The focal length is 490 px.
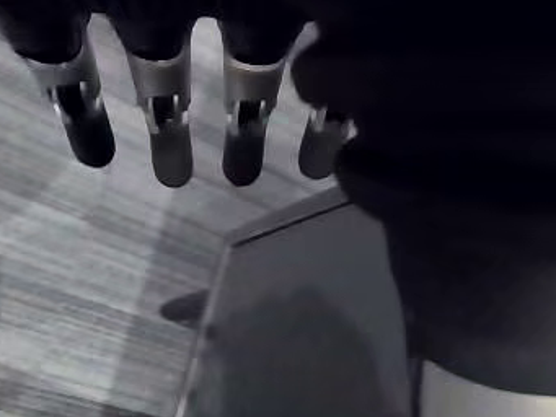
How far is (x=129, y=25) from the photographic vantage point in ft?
0.378

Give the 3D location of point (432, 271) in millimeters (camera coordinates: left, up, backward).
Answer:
(-19, -8, -62)

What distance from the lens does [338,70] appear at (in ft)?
0.197

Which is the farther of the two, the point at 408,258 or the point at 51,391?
the point at 51,391

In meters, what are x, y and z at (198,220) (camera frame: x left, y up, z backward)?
(0.106, -0.016, -0.638)

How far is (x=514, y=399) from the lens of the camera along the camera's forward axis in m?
0.065

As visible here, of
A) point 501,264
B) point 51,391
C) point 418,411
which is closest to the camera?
point 501,264

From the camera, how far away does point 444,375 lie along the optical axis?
6.9 centimetres

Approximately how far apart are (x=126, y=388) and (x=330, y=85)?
23.09 inches

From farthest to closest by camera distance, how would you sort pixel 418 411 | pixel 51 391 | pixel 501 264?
pixel 51 391, pixel 418 411, pixel 501 264

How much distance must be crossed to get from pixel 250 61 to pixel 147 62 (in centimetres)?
3.5

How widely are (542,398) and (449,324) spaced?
1.5cm

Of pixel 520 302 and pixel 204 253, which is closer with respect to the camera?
pixel 520 302

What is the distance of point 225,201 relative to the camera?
0.659 metres

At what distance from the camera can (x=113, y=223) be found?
589 mm

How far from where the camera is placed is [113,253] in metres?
0.584

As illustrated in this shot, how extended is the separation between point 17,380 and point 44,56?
1.655 feet

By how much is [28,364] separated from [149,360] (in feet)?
0.436

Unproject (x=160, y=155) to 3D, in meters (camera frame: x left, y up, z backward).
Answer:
(0.045, 0.020, -0.186)

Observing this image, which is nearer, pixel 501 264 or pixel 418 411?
pixel 501 264

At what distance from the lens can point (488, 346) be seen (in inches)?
2.50

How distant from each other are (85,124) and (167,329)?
479mm

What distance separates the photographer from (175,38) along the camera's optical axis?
139 millimetres
